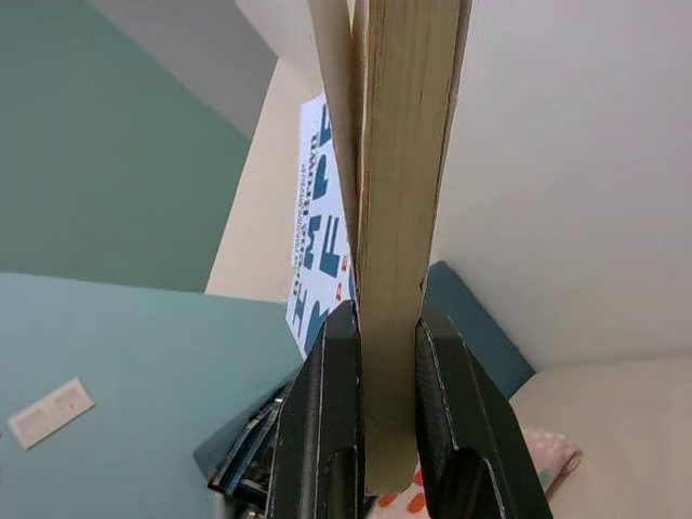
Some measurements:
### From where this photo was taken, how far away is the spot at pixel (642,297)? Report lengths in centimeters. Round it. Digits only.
84

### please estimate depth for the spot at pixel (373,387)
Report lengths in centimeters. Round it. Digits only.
9

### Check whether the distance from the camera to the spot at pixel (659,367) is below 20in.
nope

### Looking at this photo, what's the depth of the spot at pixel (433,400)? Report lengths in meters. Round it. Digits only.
0.08

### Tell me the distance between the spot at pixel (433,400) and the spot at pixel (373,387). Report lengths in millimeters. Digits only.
17

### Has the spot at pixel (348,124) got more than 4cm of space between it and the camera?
yep

